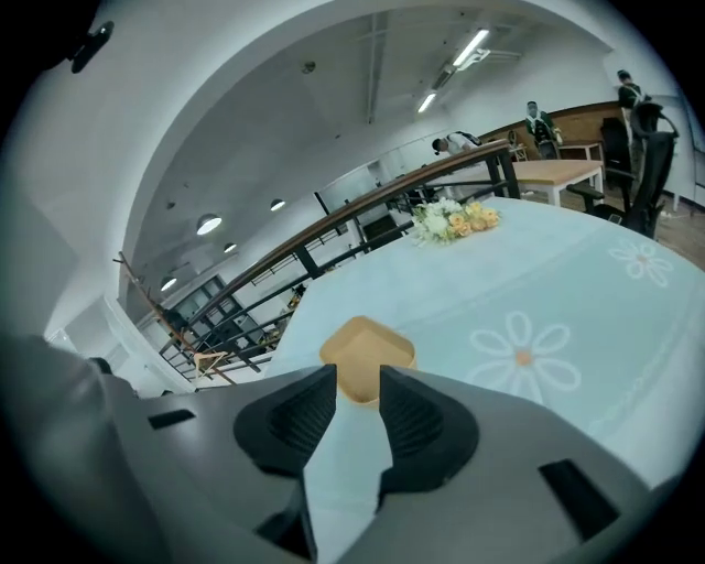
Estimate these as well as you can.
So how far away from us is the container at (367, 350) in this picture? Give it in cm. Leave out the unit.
29
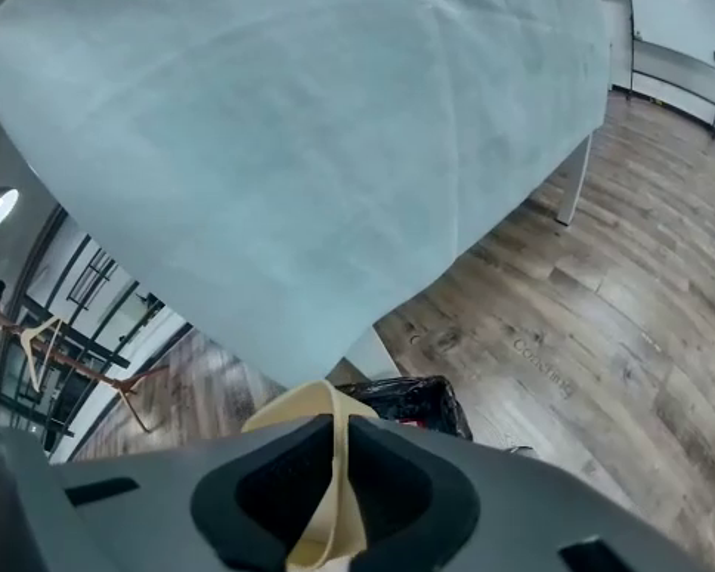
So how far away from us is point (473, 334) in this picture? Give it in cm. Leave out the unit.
59
